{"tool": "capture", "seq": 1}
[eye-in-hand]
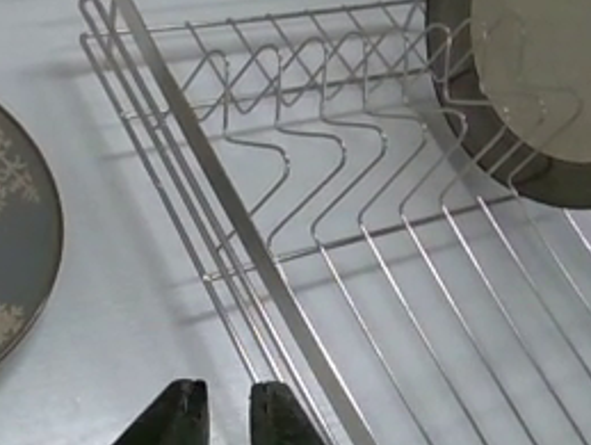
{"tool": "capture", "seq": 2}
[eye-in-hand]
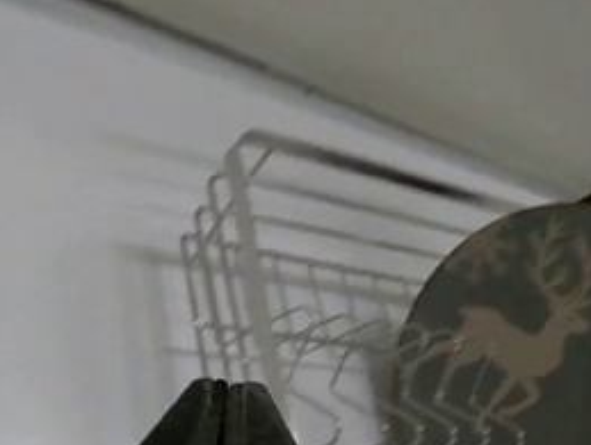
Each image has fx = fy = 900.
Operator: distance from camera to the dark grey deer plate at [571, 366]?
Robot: Relative to the camera, the dark grey deer plate at [571, 366] sits at a depth of 20.9 inches.
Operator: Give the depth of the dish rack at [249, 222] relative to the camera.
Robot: The depth of the dish rack at [249, 222] is 18.5 inches.
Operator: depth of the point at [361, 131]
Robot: Looking through the camera, the point at [361, 131] is about 31.0 inches away.
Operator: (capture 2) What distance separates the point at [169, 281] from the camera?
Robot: The depth of the point at [169, 281] is 22.0 inches.
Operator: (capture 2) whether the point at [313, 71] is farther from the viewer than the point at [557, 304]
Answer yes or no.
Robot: yes
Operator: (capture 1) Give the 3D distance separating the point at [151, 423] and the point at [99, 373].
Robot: The straight-line distance between the point at [151, 423] and the point at [99, 373] is 12.1 inches.
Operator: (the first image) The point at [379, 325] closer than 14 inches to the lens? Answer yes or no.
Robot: no
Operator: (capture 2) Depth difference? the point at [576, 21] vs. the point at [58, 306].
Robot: The depth of the point at [576, 21] minus the depth of the point at [58, 306] comes out to 11.6 inches.
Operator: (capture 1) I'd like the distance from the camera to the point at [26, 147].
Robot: The distance between the lens and the point at [26, 147] is 17.9 inches.
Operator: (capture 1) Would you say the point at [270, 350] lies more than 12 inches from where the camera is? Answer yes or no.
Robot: yes
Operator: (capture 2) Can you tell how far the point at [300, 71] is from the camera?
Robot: In camera coordinates, the point at [300, 71] has a depth of 30.6 inches.
